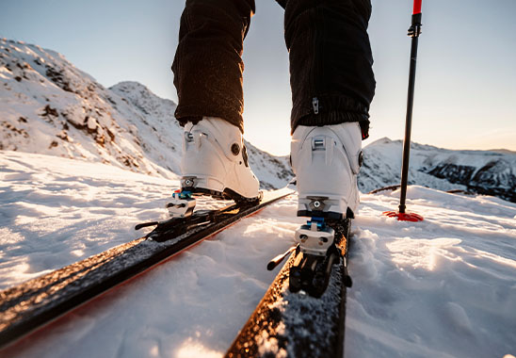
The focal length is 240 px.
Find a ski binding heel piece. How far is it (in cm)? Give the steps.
Location: (314, 237)
Opposite edges: (298, 243), (333, 230)
Size in the image = √((333 - 298)² + (243 - 230)²) = 37 px
True size ≈ 6.2 cm
Depth = focal length · true size / size in the image = 240 · 6.2 / 37 = 40.2 cm
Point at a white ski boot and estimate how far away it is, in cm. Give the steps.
Location: (327, 170)
Opposite edges: (327, 125), (328, 218)
Size in the image = √((328 - 327)² + (218 - 125)²) = 93 px
True size ≈ 17.6 cm
Depth = focal length · true size / size in the image = 240 · 17.6 / 93 = 45.4 cm
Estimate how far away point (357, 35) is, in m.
0.462
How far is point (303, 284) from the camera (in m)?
0.342
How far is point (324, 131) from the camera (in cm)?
45.7
